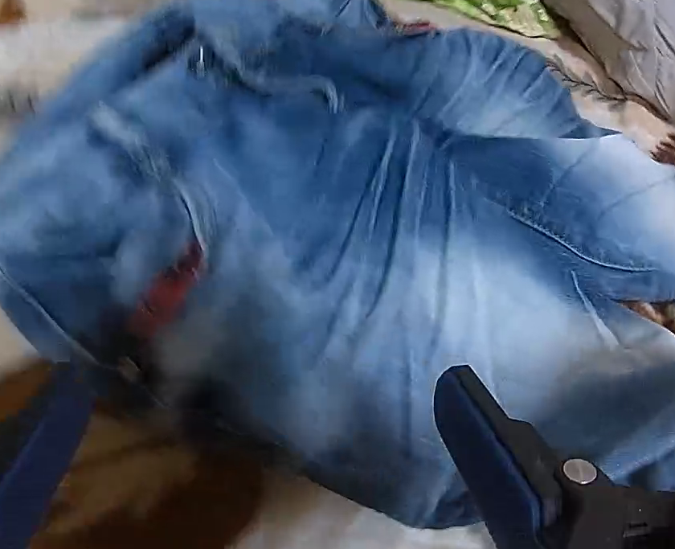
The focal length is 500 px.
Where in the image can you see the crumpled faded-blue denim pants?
[379, 210]

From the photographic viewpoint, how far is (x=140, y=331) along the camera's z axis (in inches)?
6.70

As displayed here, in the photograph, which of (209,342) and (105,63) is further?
(105,63)

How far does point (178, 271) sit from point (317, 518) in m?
0.108

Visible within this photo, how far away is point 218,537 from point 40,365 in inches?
4.12

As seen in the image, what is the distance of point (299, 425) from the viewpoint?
0.167 metres

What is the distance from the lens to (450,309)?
0.634ft

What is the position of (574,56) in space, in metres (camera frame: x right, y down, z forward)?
(0.263, -0.221, 0.449)

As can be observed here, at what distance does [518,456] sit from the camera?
0.270 ft

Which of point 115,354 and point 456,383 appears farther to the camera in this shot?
point 115,354

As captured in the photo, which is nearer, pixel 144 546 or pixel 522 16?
pixel 144 546

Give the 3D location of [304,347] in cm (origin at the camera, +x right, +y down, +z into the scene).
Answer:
(-1.2, 2.6, 17.6)

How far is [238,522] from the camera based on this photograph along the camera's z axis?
16.6 centimetres

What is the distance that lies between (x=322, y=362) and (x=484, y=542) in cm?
10.2

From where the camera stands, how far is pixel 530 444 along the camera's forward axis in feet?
0.280

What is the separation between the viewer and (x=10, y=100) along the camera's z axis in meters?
0.262

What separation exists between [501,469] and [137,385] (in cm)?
13.7

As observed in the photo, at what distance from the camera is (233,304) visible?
7.04 inches
